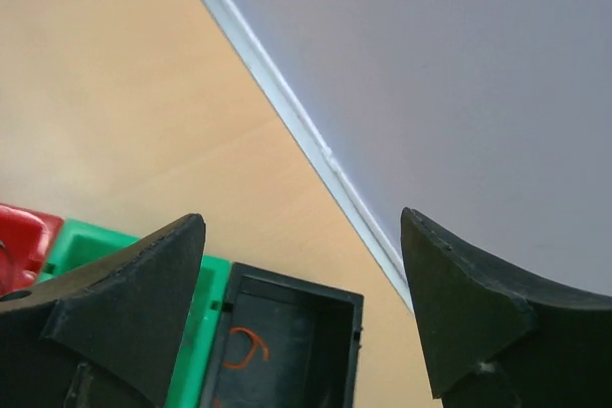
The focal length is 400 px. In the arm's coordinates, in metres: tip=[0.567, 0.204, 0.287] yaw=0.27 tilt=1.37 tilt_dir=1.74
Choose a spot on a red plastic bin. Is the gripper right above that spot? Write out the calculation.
Red plastic bin: at (24, 234)
Spot straight below the gripper: (206, 294)
Offset right in the picture ≈ -0.124 m
Offset up in the picture ≈ 0.031 m
Picture right, in the arm's axes = (cos(yaw), sin(yaw)) = (cos(0.27), sin(0.27)) = (0.964, 0.267)
Picture up, in the arm's axes = (-sin(yaw), cos(yaw)) = (-0.267, 0.964)
Move = offset right * picture right + offset up * picture up = -0.124 * (0.964, 0.267) + 0.031 * (-0.267, 0.964) = (-0.128, -0.003) m
Target = tip + move = (0.567, 0.204) + (-0.128, -0.003) = (0.439, 0.201) m
Distance to move = sqrt((-0.128)^2 + (-0.003)^2) = 0.128 m
Lined up (within 0.02 m)? 0.128 >= 0.02, so no
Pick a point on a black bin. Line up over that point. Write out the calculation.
Black bin: at (287, 337)
Spot straight below the gripper: (206, 294)
Offset right in the picture ≈ 0.095 m
Offset up in the picture ≈ -0.022 m
Picture right, in the arm's axes = (cos(yaw), sin(yaw)) = (cos(0.27), sin(0.27)) = (0.964, 0.267)
Picture up, in the arm's axes = (-sin(yaw), cos(yaw)) = (-0.267, 0.964)
Move = offset right * picture right + offset up * picture up = 0.095 * (0.964, 0.267) + (-0.022) * (-0.267, 0.964) = (0.097, 0.004) m
Target = tip + move = (0.567, 0.204) + (0.097, 0.004) = (0.664, 0.208) m
Distance to move = sqrt(0.097^2 + 0.004^2) = 0.097 m
Lined up before moving (within 0.02 m)? 0.097 >= 0.02, so no
